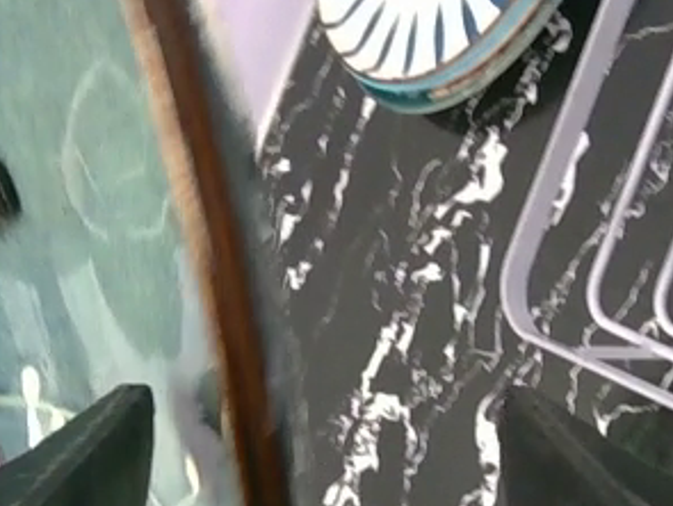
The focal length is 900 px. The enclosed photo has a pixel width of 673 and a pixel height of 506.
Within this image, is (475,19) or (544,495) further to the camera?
(475,19)

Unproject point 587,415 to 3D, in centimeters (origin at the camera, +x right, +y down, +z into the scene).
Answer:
(11.0, 7.1, 38.8)

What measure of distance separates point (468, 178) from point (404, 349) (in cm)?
10.0

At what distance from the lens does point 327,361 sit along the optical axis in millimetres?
549

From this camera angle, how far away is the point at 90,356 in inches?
7.42

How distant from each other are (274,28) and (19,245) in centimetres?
53.7

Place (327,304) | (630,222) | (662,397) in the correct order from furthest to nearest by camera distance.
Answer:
(327,304), (630,222), (662,397)

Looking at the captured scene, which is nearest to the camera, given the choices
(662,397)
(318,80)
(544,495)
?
(544,495)

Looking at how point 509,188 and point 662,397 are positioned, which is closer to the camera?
point 662,397

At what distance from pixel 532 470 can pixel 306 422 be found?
0.443 m

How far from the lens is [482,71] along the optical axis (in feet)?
1.484

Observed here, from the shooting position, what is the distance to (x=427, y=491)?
456mm

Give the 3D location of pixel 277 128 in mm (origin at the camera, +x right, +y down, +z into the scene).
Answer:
(-43, -90, 659)

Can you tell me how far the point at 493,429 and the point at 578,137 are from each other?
0.474ft

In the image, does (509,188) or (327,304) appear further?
(327,304)

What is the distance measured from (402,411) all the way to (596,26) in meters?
0.220

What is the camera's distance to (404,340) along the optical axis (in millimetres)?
495

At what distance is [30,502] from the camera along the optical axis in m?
0.093

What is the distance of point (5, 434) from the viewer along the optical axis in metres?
0.235

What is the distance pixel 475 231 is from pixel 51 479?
38.6 cm

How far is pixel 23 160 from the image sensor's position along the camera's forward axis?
195mm

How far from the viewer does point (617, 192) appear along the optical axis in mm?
402

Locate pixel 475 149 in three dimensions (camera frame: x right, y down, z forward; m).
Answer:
(0.075, -0.055, 0.483)
